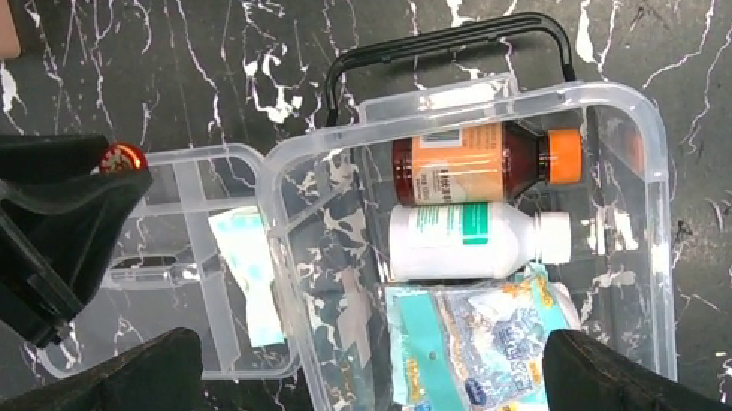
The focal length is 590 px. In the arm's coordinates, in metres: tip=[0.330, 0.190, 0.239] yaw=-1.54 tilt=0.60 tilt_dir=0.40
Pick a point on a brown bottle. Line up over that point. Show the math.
Brown bottle: pixel (480, 163)
Going straight down, the gripper lands at: (458, 199)
Gap right in the picture ≈ 0.012 m
Gap up in the picture ≈ 0.021 m
Picture right, in the arm's axes = (cos(yaw), sin(yaw)) = (cos(-1.54), sin(-1.54)) = (0.031, -1.000)
Picture up, in the arm's axes = (-sin(yaw), cos(yaw)) = (1.000, 0.031)
Move = gap right * picture right + gap up * picture up = 0.012 * (0.031, -1.000) + 0.021 * (1.000, 0.031) = (0.021, -0.011) m
Target = tip + move = (0.330, 0.190) + (0.021, -0.011) = (0.351, 0.179) m
Length of the move = sqrt(0.021^2 + (-0.011)^2) = 0.024 m
Lined up already (within 0.02 m)? 0.024 >= 0.02, so no
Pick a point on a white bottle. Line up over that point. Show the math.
White bottle: pixel (466, 241)
Going straight down, the gripper lands at: (458, 199)
Gap right in the picture ≈ 0.006 m
Gap up in the picture ≈ -0.022 m
Picture right, in the arm's axes = (cos(yaw), sin(yaw)) = (cos(-1.54), sin(-1.54)) = (0.031, -1.000)
Picture up, in the arm's axes = (-sin(yaw), cos(yaw)) = (1.000, 0.031)
Move = gap right * picture right + gap up * picture up = 0.006 * (0.031, -1.000) + (-0.022) * (1.000, 0.031) = (-0.022, -0.007) m
Target = tip + move = (0.330, 0.190) + (-0.022, -0.007) = (0.308, 0.183) m
Length of the move = sqrt((-0.022)^2 + (-0.007)^2) = 0.023 m
Lined up already (within 0.02 m)? 0.023 >= 0.02, so no
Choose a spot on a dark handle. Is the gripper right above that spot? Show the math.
Dark handle: pixel (483, 32)
Going straight down, the gripper lands at: (458, 199)
Gap right in the picture ≈ 0.007 m
Gap up in the picture ≈ 0.087 m
Picture right, in the arm's axes = (cos(yaw), sin(yaw)) = (cos(-1.54), sin(-1.54)) = (0.031, -1.000)
Picture up, in the arm's axes = (-sin(yaw), cos(yaw)) = (1.000, 0.031)
Move = gap right * picture right + gap up * picture up = 0.007 * (0.031, -1.000) + 0.087 * (1.000, 0.031) = (0.087, -0.004) m
Target = tip + move = (0.330, 0.190) + (0.087, -0.004) = (0.417, 0.186) m
Length of the move = sqrt(0.087^2 + (-0.004)^2) = 0.087 m
Lined up (within 0.02 m)? 0.087 >= 0.02, so no
